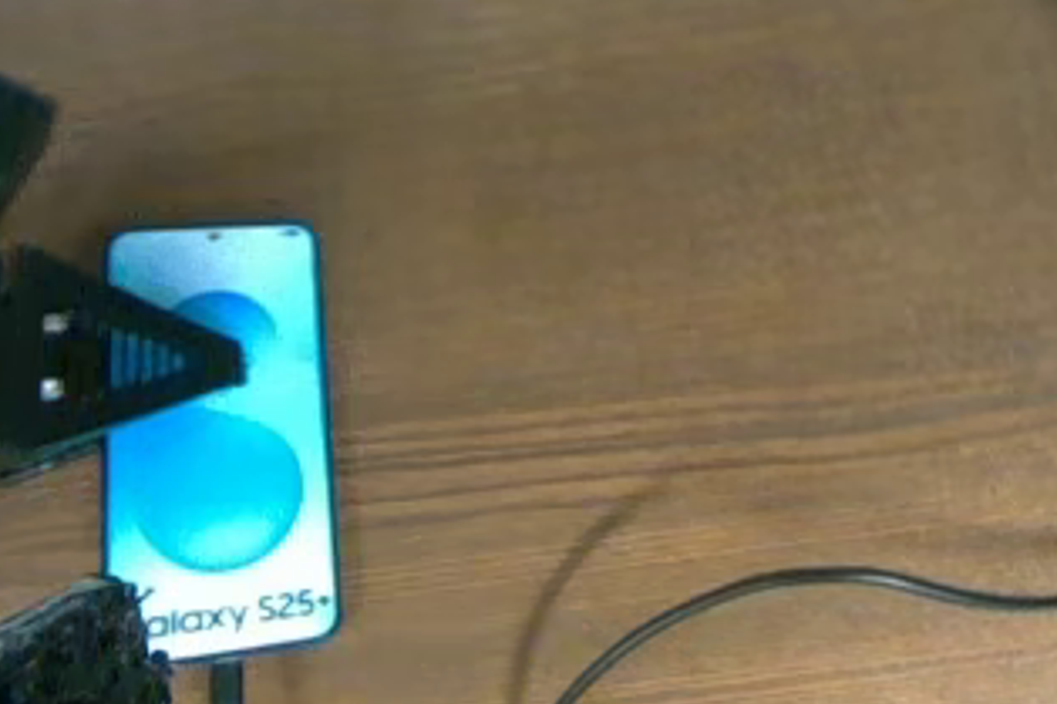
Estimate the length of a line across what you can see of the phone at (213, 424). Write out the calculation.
Physical span ≈ 15.7 cm
Endpoints: (202, 226), (227, 653)
Apparent span = √((227 - 202)² + (653 - 226)²) = 428 px
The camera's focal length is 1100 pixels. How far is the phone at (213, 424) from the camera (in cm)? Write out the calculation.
Depth = focal length × physical span / apparent span = 1100 × 15.7 / 428 = 40.4 cm
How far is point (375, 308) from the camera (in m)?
0.426
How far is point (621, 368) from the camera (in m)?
0.409
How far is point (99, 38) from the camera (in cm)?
48.2
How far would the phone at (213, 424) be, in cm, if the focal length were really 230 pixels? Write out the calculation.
Depth = focal length × physical span / apparent span = 230 × 15.7 / 428 = 8.4 cm
